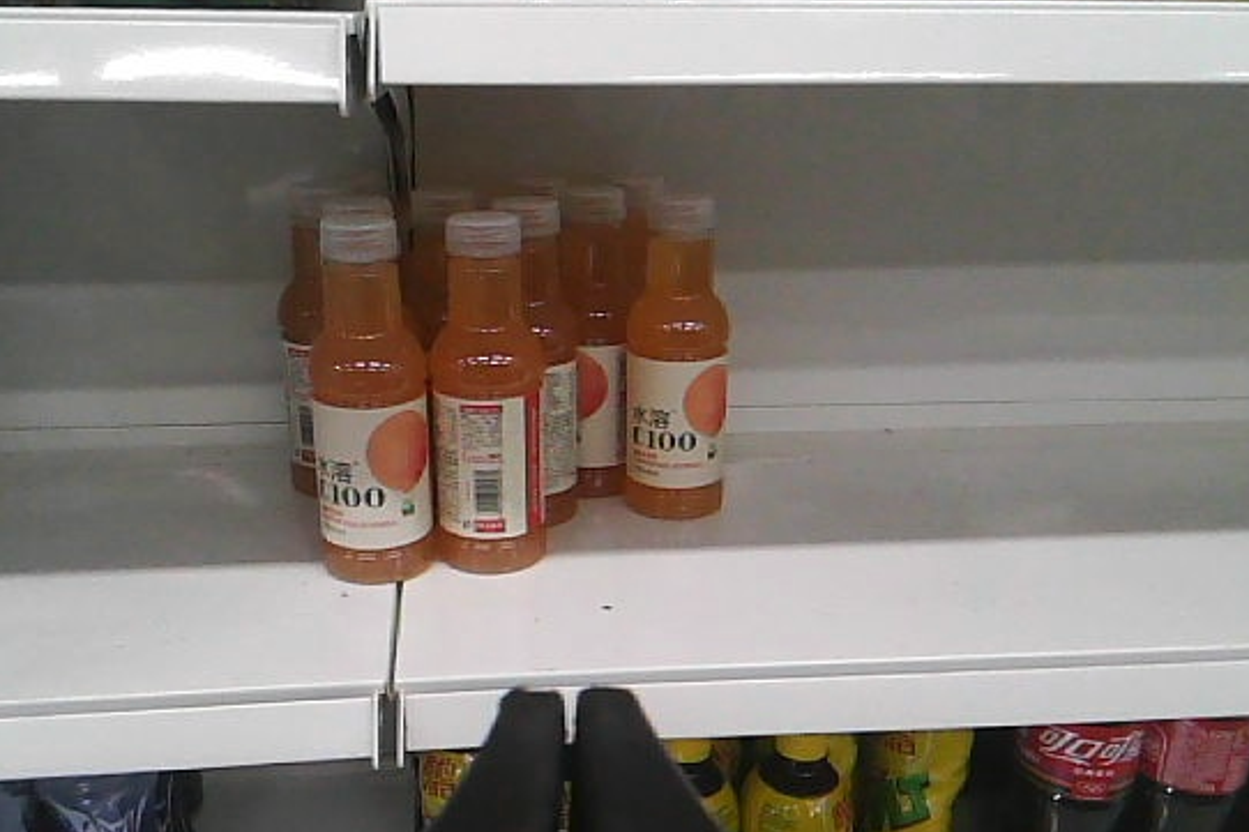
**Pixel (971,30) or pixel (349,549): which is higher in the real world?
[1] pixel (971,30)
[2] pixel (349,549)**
[1] pixel (971,30)

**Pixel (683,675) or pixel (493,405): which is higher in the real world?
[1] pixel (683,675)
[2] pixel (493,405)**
[2] pixel (493,405)

